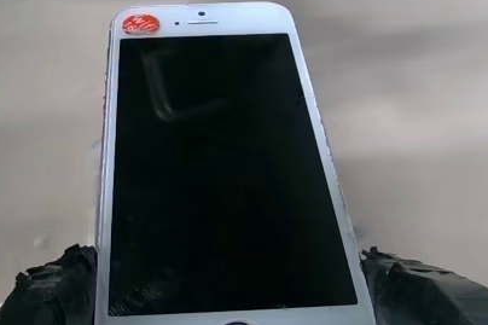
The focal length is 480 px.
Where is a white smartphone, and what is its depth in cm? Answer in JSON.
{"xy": [232, 294], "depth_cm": 9.4}
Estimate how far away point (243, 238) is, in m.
0.102
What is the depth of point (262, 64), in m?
0.130
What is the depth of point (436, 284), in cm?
7.6
